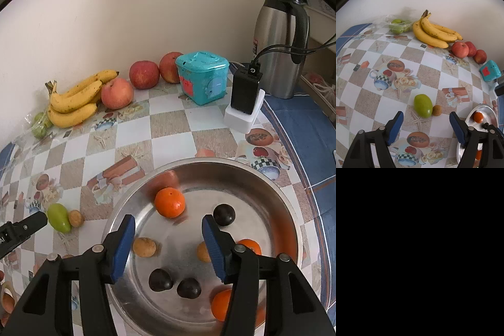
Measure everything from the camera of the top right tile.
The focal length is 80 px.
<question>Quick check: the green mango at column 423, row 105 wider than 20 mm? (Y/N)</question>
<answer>Y</answer>
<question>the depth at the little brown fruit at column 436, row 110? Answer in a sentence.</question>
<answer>The little brown fruit at column 436, row 110 has a depth from the camera of 173 mm.</answer>
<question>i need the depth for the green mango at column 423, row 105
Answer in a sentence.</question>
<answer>The distance between the lens and the green mango at column 423, row 105 is 156 mm.</answer>
